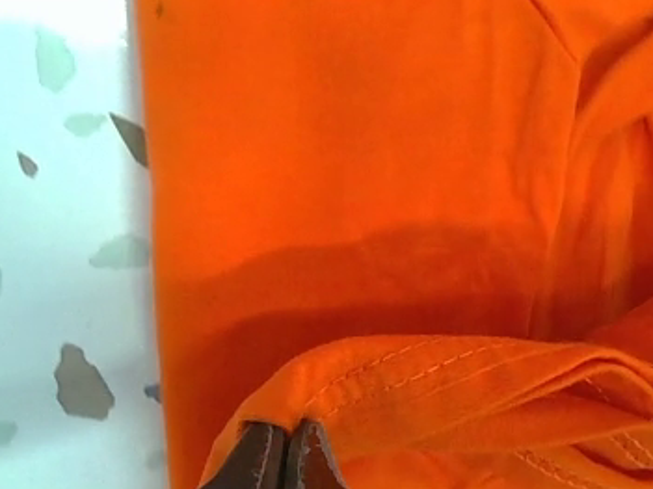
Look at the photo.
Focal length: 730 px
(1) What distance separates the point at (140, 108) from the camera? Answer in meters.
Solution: 0.164
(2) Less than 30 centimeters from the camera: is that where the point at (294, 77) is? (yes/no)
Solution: yes
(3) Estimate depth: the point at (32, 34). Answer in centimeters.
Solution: 15.3
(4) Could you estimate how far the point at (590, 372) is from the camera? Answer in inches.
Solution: 6.3
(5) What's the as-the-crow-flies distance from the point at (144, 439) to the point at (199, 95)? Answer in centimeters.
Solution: 8.5
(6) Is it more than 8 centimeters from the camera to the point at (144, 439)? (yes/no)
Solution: yes
